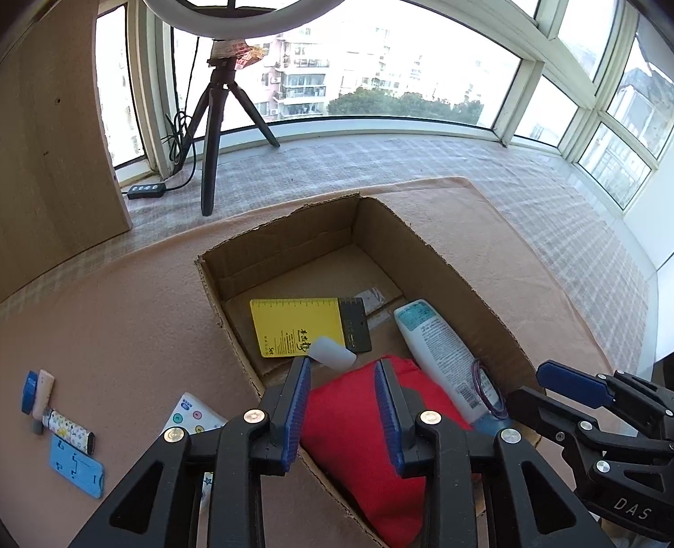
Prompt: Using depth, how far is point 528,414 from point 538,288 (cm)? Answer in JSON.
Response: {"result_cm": 28.9}

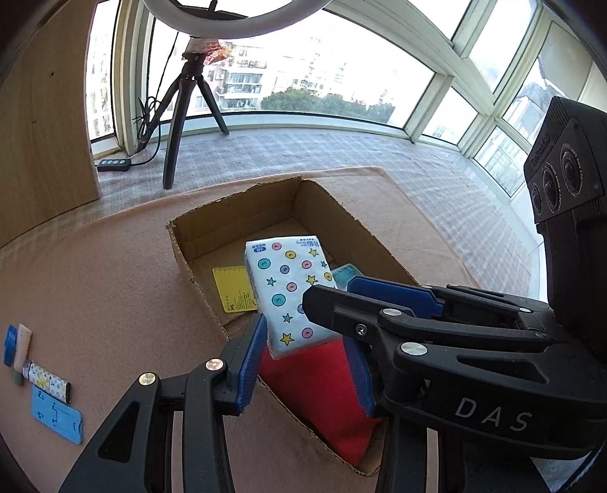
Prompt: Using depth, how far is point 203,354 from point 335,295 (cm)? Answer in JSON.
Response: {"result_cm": 15.1}

